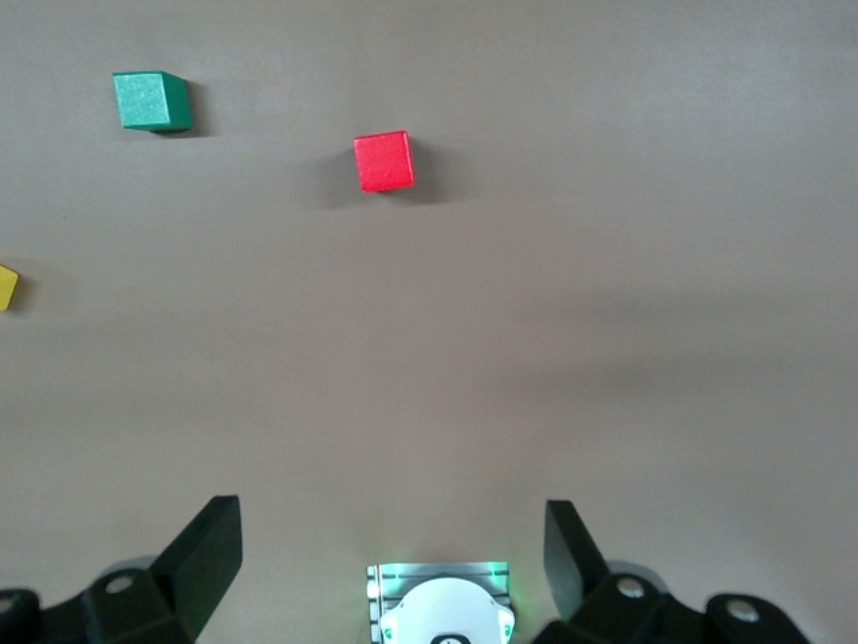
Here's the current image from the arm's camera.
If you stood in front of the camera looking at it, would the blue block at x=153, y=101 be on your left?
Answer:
No.
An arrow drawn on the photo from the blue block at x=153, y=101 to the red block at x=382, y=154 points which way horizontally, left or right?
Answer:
Right.
